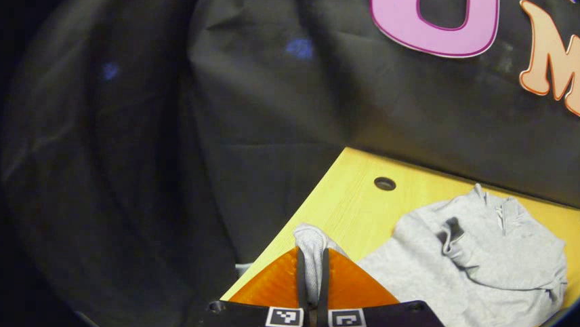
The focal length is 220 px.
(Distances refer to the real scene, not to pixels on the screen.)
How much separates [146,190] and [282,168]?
0.377 m

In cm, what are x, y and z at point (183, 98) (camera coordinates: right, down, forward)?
(-27.7, -18.3, 48.8)

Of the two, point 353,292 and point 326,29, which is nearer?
point 353,292

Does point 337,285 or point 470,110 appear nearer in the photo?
point 337,285

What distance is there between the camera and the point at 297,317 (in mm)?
63

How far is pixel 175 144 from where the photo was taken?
0.498 metres

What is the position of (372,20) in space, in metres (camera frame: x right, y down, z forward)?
(0.163, -0.344, 0.340)

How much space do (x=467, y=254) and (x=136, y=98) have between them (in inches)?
25.38

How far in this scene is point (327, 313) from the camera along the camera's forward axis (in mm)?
67

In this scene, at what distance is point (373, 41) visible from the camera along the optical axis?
0.370 meters

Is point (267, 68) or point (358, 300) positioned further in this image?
point (267, 68)

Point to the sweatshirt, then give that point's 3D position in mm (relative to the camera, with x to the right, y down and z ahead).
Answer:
[480,262], at (279, 178, 197)

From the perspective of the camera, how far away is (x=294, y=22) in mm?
392

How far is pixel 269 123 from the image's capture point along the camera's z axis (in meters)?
0.548

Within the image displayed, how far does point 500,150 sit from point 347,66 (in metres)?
0.460

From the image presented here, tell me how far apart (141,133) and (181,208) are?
0.283m

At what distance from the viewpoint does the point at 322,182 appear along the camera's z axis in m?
0.468

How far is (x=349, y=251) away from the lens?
30.8cm
